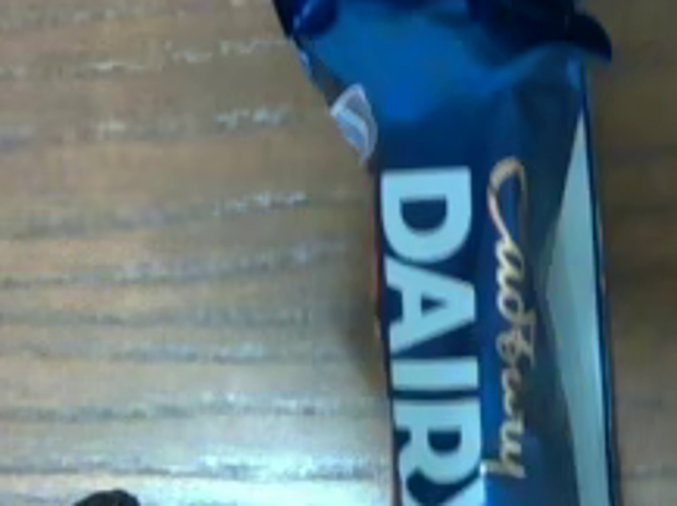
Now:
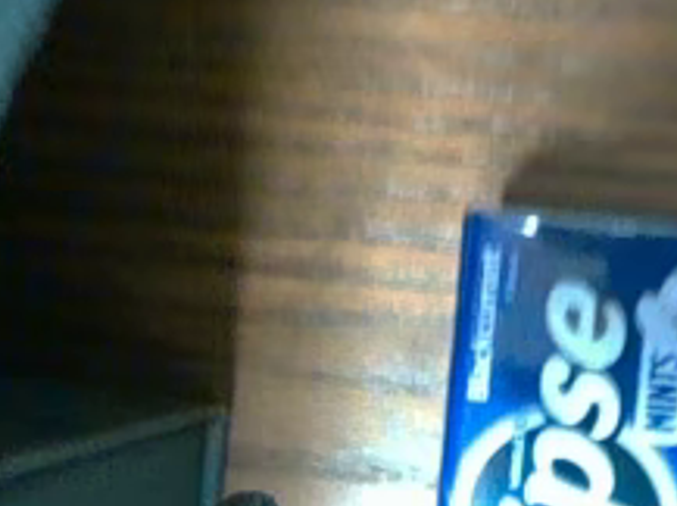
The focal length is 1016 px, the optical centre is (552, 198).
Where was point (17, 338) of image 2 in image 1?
out of view
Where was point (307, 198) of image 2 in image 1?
out of view
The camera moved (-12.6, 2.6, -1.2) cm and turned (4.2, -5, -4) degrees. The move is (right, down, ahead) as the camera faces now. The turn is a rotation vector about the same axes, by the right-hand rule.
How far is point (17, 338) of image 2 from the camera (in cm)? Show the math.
In image 1: out of view, so can't triangulate
Depth ≈ 17.1 cm
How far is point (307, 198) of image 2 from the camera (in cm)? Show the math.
In image 1: out of view, so can't triangulate
Depth ≈ 16.5 cm
